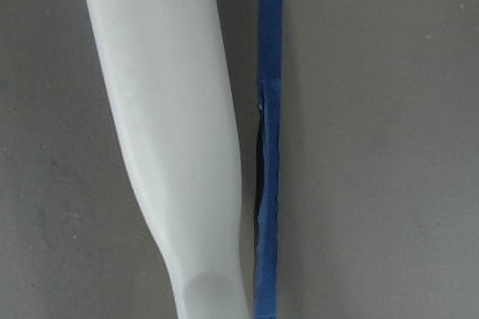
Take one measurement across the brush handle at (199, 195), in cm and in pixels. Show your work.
Physical size ≈ 3.4 cm
Edge pixels: (140, 207), (242, 187)
Size in the image = √((242 − 140)² + (207 − 187)²) = 104 px
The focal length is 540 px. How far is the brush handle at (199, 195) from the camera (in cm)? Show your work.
Distance from the camera = focal length × physical size / size in the image = 540 × 3.4 / 104 = 17.7 cm
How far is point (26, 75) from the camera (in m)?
0.209
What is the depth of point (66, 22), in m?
0.208
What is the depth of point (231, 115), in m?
0.175
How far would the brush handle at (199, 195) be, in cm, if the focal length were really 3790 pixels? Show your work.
Distance from the camera = focal length × physical size / size in the image = 3790 × 3.4 / 104 = 123.9 cm
